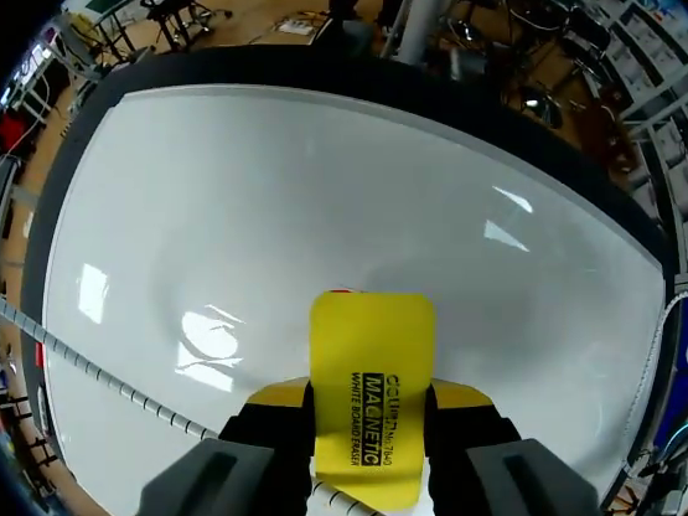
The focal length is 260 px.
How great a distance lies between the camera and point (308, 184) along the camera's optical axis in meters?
0.177

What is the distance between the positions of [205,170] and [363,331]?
0.176 meters

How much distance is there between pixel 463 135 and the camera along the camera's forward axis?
0.618 ft

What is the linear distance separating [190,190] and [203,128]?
62mm

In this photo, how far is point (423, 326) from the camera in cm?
9.2

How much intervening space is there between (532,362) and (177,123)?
1.242ft

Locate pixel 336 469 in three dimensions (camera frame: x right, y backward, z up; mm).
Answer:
(-6, -82, -87)

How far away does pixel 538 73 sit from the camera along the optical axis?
99.7 centimetres

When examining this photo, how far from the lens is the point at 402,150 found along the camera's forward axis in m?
0.184

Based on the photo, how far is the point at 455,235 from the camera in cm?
17.3

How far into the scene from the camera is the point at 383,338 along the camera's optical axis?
0.303ft

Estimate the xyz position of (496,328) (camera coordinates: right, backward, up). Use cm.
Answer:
(11.0, -16.1, -5.0)

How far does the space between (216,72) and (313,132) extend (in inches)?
6.18

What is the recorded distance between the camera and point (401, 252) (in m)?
0.170

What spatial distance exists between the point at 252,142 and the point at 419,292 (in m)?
0.169

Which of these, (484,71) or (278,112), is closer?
(278,112)

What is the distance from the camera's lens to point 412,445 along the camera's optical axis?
82 mm

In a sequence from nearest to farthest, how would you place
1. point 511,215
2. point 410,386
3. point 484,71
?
point 410,386
point 511,215
point 484,71

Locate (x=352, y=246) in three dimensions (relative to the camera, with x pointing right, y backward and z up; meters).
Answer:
(0.006, -0.170, 0.008)

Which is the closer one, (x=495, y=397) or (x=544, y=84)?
(x=495, y=397)

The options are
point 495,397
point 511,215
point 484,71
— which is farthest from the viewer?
point 484,71

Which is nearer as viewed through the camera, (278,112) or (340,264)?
(340,264)

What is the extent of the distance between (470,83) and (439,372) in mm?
1055
